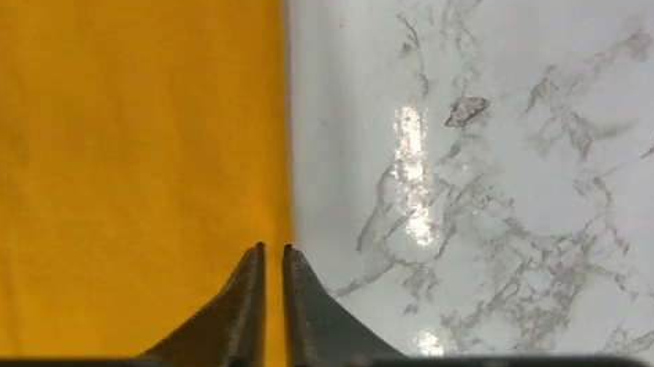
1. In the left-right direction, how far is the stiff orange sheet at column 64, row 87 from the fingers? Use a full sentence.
In the left-right direction, the stiff orange sheet is displaced from the claw by 6.2 cm to the left.
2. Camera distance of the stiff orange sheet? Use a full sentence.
Seen from the camera, the stiff orange sheet lies at a depth of 16.0 cm.
